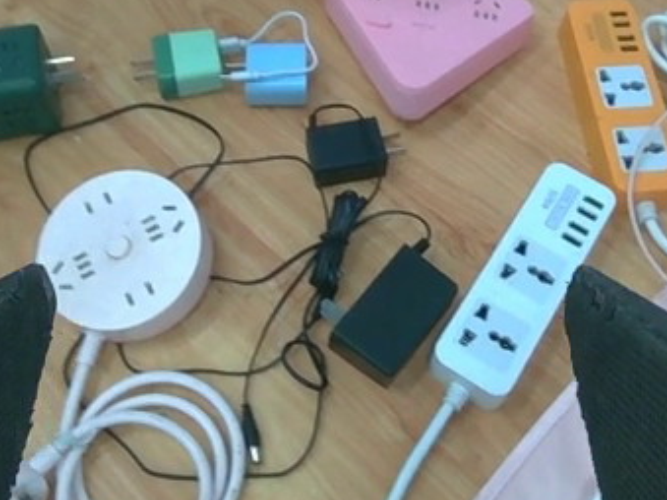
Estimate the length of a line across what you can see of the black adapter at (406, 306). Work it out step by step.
Physical span ~ 7.7 cm
Endpoints: (341, 353), (447, 278)
Span in the image = sqrt((447 - 341)**2 + (353 - 278)**2) = 130 px
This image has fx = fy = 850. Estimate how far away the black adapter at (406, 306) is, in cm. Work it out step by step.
Depth = focal length * physical span / span in the image = 850 * 7.7 / 130 = 50.3 cm
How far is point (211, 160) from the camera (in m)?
0.574
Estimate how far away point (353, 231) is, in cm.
55.0
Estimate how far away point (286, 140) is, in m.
0.583
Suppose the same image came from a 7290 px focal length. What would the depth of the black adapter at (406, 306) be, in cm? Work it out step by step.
Depth = focal length * physical span / span in the image = 7290 * 7.7 / 130 = 431.8 cm
